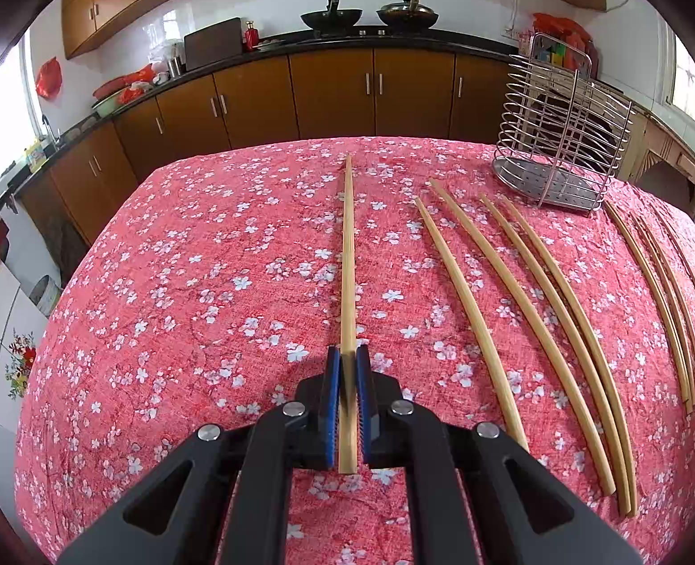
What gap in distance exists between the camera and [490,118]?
102.5cm

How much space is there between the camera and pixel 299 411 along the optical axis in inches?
2.74

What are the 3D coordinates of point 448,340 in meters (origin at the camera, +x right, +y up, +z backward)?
(0.049, -0.028, -0.125)

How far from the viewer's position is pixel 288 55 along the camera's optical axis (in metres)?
0.846

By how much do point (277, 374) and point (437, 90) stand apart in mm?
1299

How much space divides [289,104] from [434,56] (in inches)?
26.66

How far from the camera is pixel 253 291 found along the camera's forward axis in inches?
5.96

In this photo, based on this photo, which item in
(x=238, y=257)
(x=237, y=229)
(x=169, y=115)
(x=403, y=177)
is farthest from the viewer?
(x=169, y=115)

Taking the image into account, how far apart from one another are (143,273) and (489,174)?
1.029 feet

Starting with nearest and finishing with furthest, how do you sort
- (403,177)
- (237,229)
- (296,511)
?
(296,511) → (237,229) → (403,177)

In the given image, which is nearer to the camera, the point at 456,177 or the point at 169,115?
the point at 456,177

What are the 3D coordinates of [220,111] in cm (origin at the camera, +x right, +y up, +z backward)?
(-60.4, 81.0, -102.4)

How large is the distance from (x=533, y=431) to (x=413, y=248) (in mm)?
125

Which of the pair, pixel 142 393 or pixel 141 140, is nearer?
pixel 142 393

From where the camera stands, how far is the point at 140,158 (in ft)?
3.738

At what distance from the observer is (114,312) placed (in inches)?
5.72

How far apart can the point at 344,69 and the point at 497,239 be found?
1.144 meters

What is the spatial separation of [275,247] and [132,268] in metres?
0.127

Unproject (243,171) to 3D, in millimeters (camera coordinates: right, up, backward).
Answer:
(-106, 113, -251)

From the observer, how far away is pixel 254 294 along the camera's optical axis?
0.491 feet

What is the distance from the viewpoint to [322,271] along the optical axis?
6.22 inches

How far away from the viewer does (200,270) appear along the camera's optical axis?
165 millimetres
